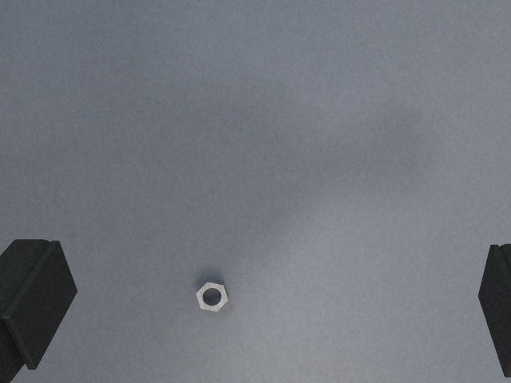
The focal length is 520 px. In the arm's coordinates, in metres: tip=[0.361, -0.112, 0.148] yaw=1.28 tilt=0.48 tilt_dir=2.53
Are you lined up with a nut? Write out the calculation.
Nut: pixel (211, 303)
Where the gripper would land: (259, 206)
Gap right in the picture ≈ -0.016 m
Gap up in the picture ≈ -0.033 m
Picture right, in the arm's axes = (cos(yaw), sin(yaw)) = (cos(1.28), sin(1.28)) = (0.287, 0.958)
Picture up, in the arm's axes = (-sin(yaw), cos(yaw)) = (-0.958, 0.287)
Move = gap right × picture right + gap up × picture up = -0.016 × (0.287, 0.958) + (-0.033) × (-0.958, 0.287) = (0.027, -0.025) m
New position = tip + move = (0.361, -0.112) + (0.027, -0.025) = (0.388, -0.137) m
Distance to move = √(0.027² + (-0.025)²) = 0.037 m
Lined up (within 0.02 m)? 0.037 ≥ 0.02, so no
